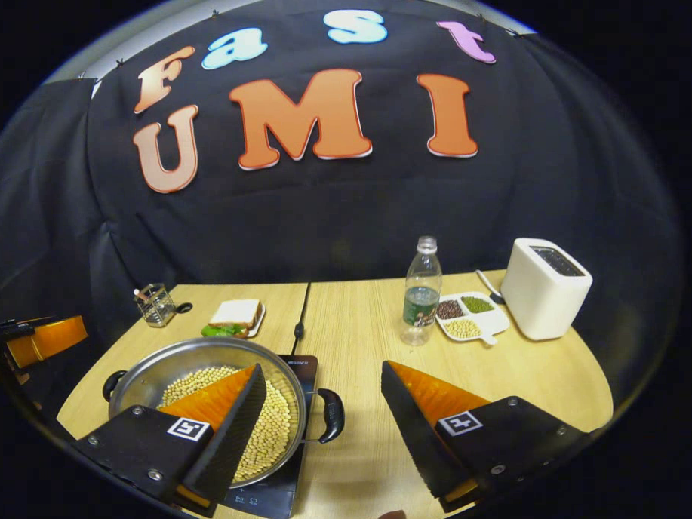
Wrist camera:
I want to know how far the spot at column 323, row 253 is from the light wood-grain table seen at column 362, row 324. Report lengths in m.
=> Approximately 0.285 metres.
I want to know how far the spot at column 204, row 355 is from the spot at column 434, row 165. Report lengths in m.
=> Approximately 0.696 metres.
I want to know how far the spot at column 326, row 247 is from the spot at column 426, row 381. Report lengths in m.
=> Approximately 0.591 metres.
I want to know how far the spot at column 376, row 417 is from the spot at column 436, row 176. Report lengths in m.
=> Approximately 0.634 metres.
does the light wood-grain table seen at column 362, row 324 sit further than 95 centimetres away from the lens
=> Nope
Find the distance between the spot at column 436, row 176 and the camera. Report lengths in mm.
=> 590 millimetres from the camera.
